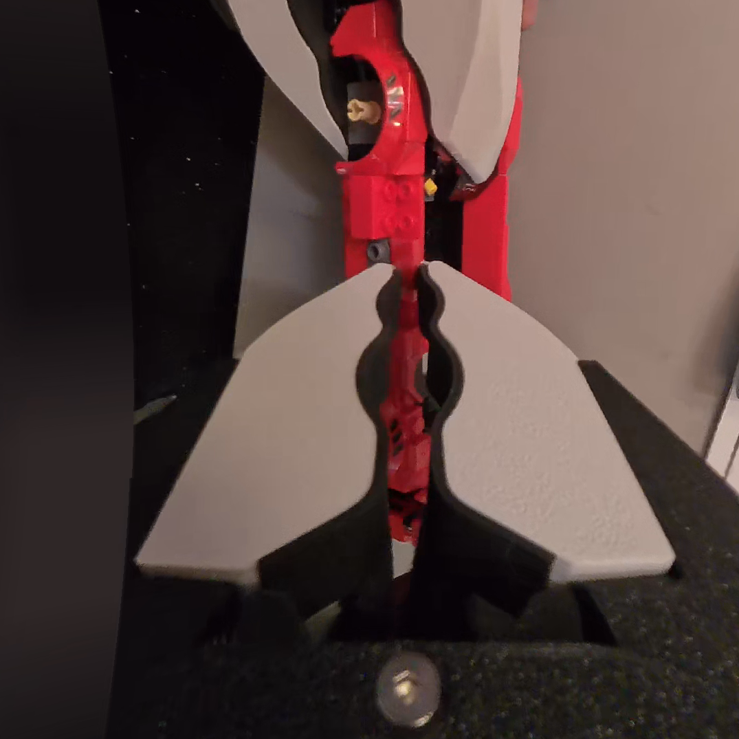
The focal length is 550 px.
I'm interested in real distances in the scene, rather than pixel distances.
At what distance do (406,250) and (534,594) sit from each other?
0.095 metres

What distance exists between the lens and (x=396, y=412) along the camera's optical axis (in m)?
0.154

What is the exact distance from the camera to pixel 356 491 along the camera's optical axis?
0.247ft

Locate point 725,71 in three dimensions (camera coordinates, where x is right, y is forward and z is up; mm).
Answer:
(109, 151, 91)

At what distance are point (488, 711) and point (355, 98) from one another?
13.6 cm

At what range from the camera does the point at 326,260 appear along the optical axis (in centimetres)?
22.3

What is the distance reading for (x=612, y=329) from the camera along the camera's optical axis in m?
0.190

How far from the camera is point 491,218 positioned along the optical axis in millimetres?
170

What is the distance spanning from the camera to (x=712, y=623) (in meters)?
0.059

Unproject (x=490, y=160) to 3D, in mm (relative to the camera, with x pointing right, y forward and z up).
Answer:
(32, 139, 56)

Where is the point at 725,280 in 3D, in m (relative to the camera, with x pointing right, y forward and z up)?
(0.118, 0.171, 0.030)

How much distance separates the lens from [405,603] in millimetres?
213

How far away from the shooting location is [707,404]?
0.615ft

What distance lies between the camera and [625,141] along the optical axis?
0.551 feet
